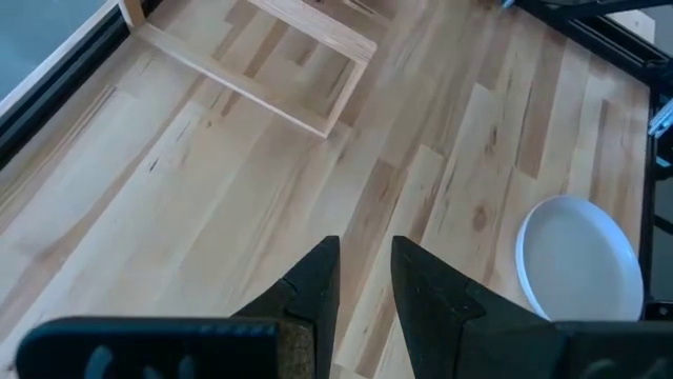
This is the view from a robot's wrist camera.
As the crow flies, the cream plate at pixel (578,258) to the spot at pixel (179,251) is 19.5 inches.
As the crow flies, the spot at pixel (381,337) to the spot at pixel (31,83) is 17.0 inches.
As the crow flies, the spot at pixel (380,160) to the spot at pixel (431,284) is 14.0 inches.
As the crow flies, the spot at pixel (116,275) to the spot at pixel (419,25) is 19.8 inches.
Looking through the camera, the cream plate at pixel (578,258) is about 17.9 inches away.
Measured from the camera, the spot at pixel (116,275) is 12.3 inches away.
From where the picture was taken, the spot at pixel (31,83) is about 12.9 inches away.
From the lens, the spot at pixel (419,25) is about 20.1 inches away.
